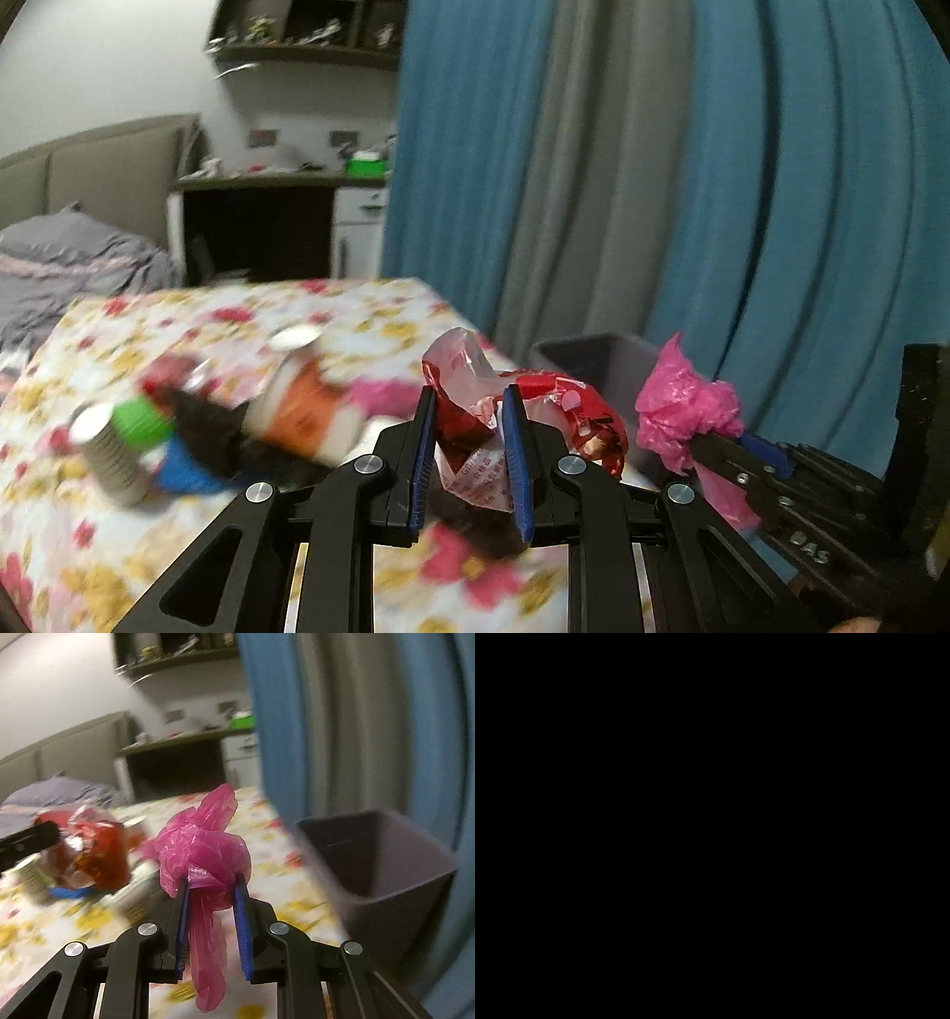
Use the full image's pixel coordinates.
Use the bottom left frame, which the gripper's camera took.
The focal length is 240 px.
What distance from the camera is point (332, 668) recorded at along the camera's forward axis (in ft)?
1.422

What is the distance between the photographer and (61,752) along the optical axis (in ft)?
5.275

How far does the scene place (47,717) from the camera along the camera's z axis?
1.633 meters

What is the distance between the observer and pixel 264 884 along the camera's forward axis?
14.02 inches

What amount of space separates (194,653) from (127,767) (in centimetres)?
99.0

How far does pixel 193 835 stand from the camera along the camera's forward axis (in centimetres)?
12.2

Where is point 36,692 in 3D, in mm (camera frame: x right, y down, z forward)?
(-1922, -1327, 1497)

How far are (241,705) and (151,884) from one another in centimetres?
194.0

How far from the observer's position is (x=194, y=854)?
0.373 feet

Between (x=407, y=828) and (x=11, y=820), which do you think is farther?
(x=11, y=820)

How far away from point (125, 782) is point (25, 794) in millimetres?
947

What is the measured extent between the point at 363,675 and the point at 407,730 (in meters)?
0.133

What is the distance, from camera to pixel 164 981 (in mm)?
64

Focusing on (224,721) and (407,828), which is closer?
(407,828)

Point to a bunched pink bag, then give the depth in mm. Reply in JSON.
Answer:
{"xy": [203, 850], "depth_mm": 115}

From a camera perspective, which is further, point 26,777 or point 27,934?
point 26,777

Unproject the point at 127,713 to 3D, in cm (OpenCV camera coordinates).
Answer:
(-89.0, -93.2, 170.9)

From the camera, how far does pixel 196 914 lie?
11.1 centimetres
